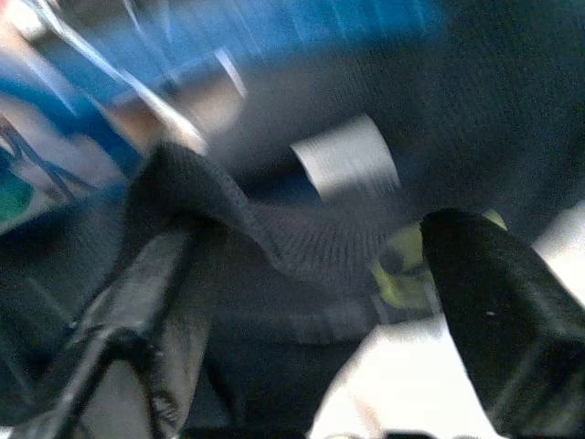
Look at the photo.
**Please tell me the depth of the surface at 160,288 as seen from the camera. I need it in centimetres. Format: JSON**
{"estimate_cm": 6.2}

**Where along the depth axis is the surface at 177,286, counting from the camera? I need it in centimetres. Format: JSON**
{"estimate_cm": 6.4}

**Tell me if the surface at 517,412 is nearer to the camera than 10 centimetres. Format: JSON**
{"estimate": true}

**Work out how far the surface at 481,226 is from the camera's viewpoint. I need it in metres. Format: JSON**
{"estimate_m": 0.080}

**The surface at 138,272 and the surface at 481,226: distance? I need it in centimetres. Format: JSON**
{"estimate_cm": 7.0}

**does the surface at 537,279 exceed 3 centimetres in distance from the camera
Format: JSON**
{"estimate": true}

